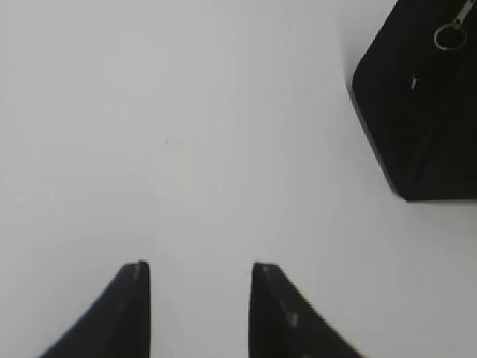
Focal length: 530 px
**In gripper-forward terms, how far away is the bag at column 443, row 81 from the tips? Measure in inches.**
11.3 inches

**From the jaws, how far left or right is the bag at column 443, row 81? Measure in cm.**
18.2 centimeters to the right

